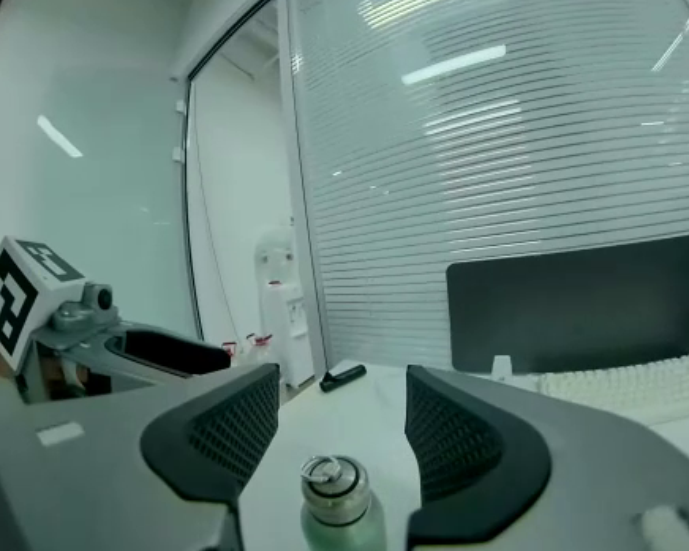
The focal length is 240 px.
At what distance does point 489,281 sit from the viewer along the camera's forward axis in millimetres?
413

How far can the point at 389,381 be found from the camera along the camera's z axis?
51.0 cm

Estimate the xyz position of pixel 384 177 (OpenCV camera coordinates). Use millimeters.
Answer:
(97, -233, 536)

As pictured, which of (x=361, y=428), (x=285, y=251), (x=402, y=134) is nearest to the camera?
(x=361, y=428)

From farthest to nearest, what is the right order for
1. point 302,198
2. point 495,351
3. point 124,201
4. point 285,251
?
point 285,251 → point 124,201 → point 302,198 → point 495,351

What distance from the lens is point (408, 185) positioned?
0.509 metres

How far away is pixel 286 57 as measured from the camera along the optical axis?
0.613m

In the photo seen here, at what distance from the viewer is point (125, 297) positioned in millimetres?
904

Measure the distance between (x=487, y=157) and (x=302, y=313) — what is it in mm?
1666

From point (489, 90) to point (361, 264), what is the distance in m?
0.501

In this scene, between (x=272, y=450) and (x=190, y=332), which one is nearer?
(x=272, y=450)

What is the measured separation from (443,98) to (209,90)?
6.405 feet

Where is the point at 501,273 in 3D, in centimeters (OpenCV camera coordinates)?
(29.1, 0.1, 39.7)

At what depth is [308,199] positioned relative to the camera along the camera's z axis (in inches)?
26.13

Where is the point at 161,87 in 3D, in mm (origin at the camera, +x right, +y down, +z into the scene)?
(-1098, -1101, 950)

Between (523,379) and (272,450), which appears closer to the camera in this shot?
(272,450)

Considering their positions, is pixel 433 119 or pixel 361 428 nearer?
pixel 361 428

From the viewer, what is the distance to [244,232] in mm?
1730

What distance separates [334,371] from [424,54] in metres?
0.818

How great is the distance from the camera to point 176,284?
1.114 metres

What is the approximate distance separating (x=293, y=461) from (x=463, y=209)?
54.6cm

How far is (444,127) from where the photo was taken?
1.444 feet

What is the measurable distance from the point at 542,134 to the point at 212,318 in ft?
5.885
